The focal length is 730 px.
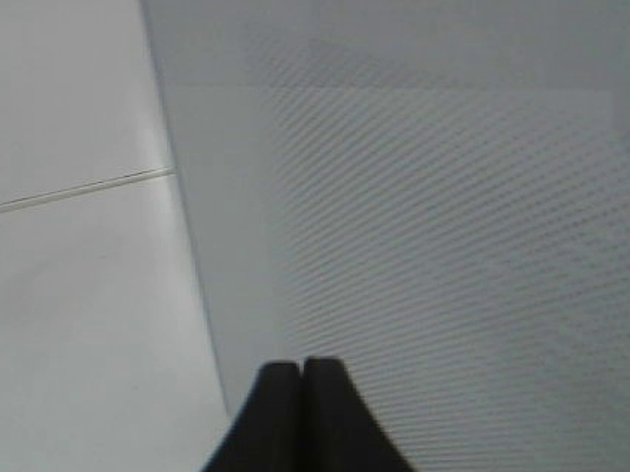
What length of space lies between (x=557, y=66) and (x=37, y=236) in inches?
16.42

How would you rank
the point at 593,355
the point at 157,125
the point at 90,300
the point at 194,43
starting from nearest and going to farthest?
the point at 593,355
the point at 194,43
the point at 90,300
the point at 157,125

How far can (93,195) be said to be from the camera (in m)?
0.52

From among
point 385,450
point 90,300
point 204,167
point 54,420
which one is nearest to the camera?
point 385,450

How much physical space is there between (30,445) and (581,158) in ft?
0.98

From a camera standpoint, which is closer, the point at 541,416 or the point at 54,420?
the point at 541,416

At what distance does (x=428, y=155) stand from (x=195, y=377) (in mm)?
238

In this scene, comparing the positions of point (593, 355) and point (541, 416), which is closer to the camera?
point (593, 355)

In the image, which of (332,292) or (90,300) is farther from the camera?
(90,300)

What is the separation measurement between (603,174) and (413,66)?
0.153 feet

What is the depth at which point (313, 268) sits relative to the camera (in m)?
0.23

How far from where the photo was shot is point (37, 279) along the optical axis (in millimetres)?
448

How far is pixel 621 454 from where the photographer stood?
17.4cm

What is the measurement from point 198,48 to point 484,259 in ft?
0.34

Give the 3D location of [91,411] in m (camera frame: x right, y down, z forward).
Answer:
(-0.110, 0.086, 0.362)

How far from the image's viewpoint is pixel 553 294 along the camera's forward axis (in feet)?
0.54

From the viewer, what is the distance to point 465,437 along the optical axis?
0.694 feet

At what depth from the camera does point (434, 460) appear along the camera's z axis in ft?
0.75

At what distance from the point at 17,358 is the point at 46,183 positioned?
0.18 m

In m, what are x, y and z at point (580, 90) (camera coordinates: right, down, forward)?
(0.049, -0.027, 0.138)

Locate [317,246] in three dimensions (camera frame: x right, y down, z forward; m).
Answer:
(0.001, 0.003, 0.218)

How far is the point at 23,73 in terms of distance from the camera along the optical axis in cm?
69.8

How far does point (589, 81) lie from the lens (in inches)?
5.35
